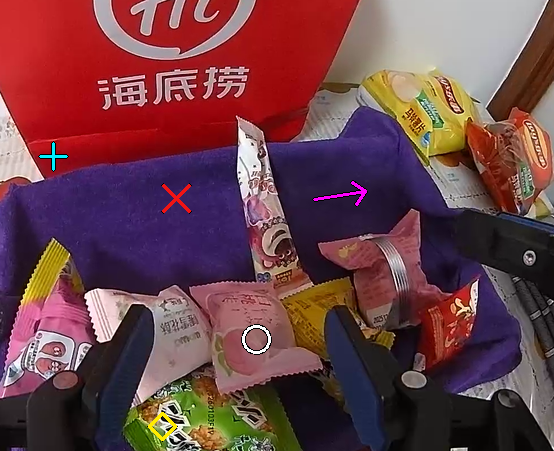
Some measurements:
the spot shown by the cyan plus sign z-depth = 21.3 cm
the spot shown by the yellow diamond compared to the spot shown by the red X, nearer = The spot shown by the yellow diamond
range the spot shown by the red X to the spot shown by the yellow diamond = 15.4 cm
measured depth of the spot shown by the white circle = 17.0 cm
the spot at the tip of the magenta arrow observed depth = 28.7 cm
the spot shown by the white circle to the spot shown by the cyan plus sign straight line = 19.3 cm
